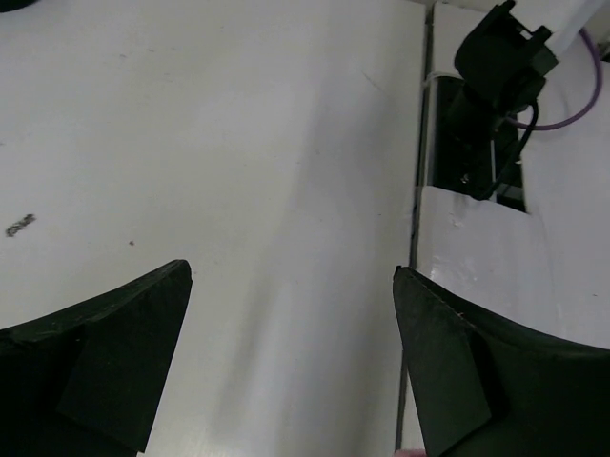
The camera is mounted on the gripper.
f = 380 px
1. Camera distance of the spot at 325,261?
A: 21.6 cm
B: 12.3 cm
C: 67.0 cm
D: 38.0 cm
D
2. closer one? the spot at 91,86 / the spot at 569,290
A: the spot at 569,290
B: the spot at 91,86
A
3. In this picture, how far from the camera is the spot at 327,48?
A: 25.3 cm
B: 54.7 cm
B
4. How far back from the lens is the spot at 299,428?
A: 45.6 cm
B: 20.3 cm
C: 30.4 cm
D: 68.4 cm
C
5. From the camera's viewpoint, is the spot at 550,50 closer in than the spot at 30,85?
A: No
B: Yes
B
